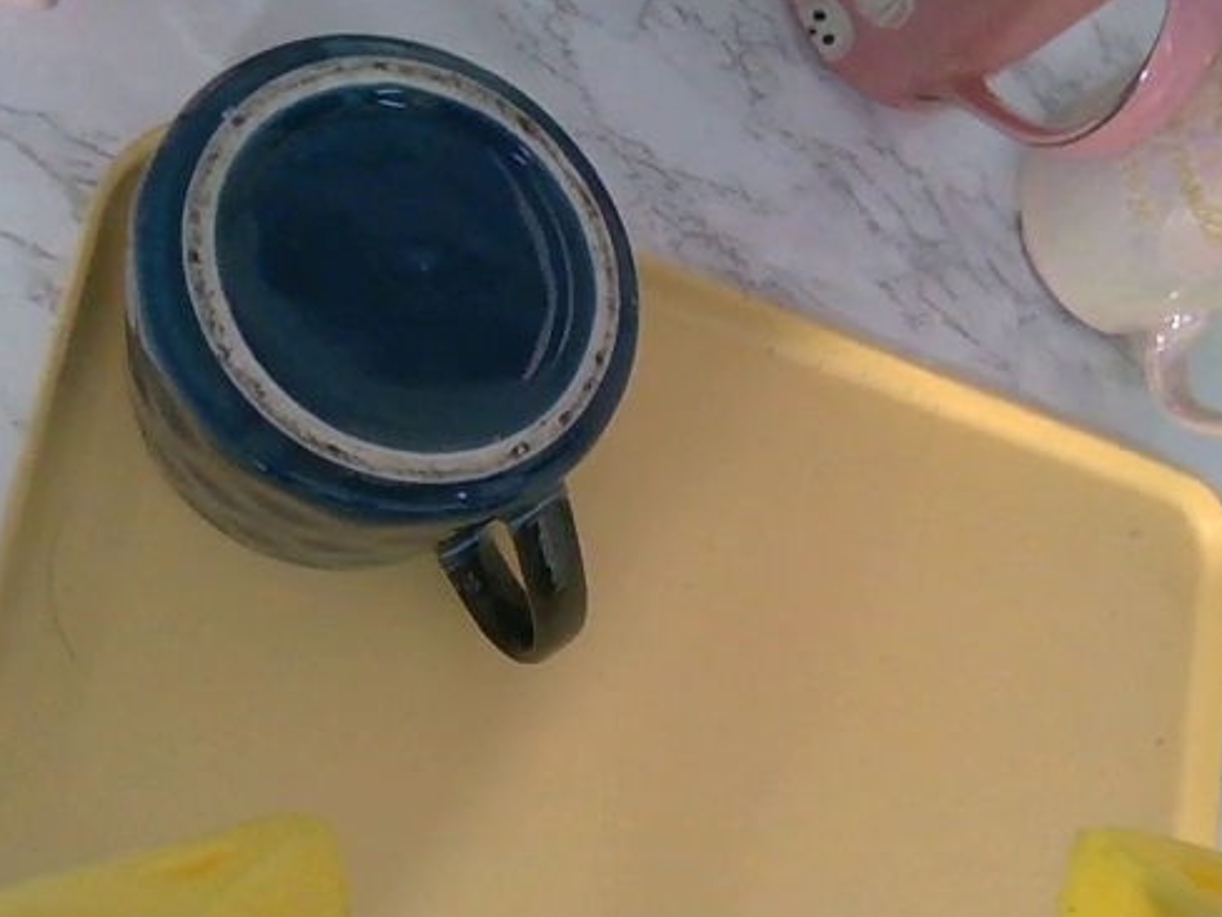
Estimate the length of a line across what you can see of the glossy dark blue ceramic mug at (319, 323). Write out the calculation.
Real size ≈ 7.8 cm
Edges: (129, 286), (626, 383)
Apparent size = √((626 − 129)² + (383 − 286)²) = 506 px
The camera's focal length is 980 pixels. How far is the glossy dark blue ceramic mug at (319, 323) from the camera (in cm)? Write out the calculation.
Distance = focal length × real size ÷ apparent size = 980 × 7.8 ÷ 506 = 15.1 cm
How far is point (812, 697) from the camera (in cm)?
29.1
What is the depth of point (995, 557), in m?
0.327
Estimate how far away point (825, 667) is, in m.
0.293
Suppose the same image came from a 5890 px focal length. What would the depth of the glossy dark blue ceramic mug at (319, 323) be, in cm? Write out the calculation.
Distance = focal length × real size ÷ apparent size = 5890 × 7.8 ÷ 506 = 90.8 cm
